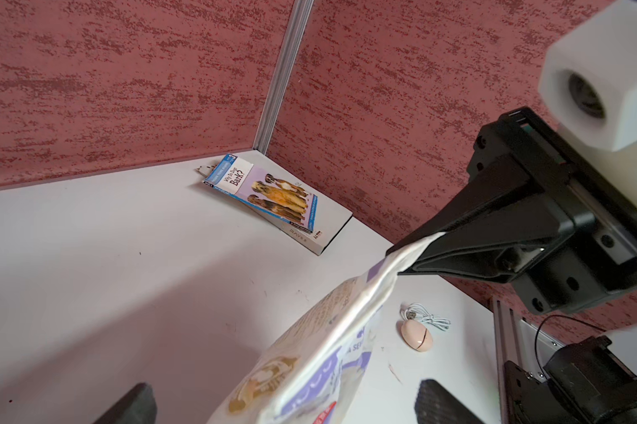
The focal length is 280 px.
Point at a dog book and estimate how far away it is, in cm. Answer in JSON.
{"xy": [279, 198], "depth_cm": 59.5}
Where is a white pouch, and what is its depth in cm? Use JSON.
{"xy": [321, 354], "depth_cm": 11.7}
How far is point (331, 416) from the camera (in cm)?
13.7
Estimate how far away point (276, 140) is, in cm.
87.2
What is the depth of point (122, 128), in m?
0.516
